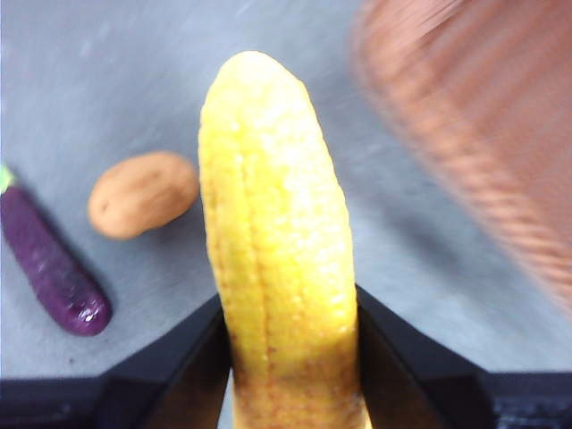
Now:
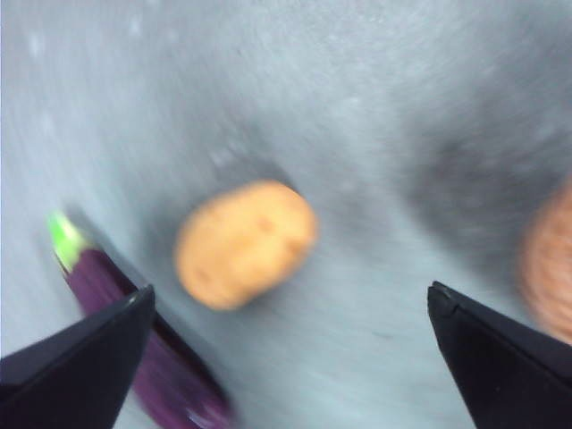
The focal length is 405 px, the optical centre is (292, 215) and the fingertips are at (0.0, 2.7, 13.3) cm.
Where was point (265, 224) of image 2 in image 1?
[157, 174]
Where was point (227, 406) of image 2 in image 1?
[108, 311]
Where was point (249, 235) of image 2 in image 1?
[144, 178]
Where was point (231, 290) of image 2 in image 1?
[125, 217]
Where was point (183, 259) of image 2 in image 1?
[93, 201]
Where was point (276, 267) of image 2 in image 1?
[162, 205]
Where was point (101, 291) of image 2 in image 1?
[23, 220]
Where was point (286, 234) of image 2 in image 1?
[171, 181]
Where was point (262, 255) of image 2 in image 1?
[151, 193]
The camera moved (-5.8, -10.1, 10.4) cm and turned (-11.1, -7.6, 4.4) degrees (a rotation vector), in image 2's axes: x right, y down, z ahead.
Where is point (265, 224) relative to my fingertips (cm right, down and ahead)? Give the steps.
Same point in image 1: (157, 174)
Lens distortion: small
Corrected for the turn = (157, 174) rotated by (11.1, 7.6, -4.4) degrees = (205, 104)
Disparity in y = 104 − 224 = -120 px
Pixels from centre = 104 − 215 = -111 px
Depth = (focal length × move down − pixels from centre × move ahead) ÷ disparity = (405 × (-10.1) − (-111) × 10.4) ÷ (-120) = (-4090.5 − (-1154.4)) ÷ (-120) = -2936.1 ÷ (-120) = 24.5 cm
Right of the camera = (x − centre x) × depth ÷ focal length = (265 − 292) × 24.5 ÷ 405 = -1.6 cm
Down from the camera = (y − centre y) × depth ÷ focal length = (224 − 215) × 24.5 ÷ 405 = 0.5 cm
From the fingertips = (right, down, depth) − fingertips = (-1.6, 0.5, 24.5) − (0.0, 2.7, 13.3) = (-1.6, -2.2, 11.2) cm
If I closed now, would that point be between the fingertips? no
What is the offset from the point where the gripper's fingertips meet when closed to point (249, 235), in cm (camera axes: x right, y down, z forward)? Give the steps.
Same point in image 1: (144, 178)
Lens distortion: small
Corrected for the turn = (144, 178) rotated by (11.1, 7.6, -4.4) degrees = (193, 109)
Disparity in y = 109 − 235 = -126 px
Pixels from centre = 109 − 215 = -106 px
Depth = (focal length × move down − pixels from centre × move ahead) ÷ disparity = (405 × (-10.1) − (-106) × 10.4) ÷ (-126) = (-4090.5 − (-1102.4)) ÷ (-126) = -2988.1 ÷ (-126) = 23.7 cm
Right of the camera = (x − centre x) × depth ÷ focal length = (249 − 292) × 23.7 ÷ 405 = -2.5 cm
Down from the camera = (y − centre y) × depth ÷ focal length = (235 − 215) × 23.7 ÷ 405 = 1.2 cm
From the fingertips = (right, down, depth) − fingertips = (-2.5, 1.2, 23.7) − (0.0, 2.7, 13.3) = (-2.5, -1.5, 10.4) cm
If I closed now, would that point be between the fingertips? no
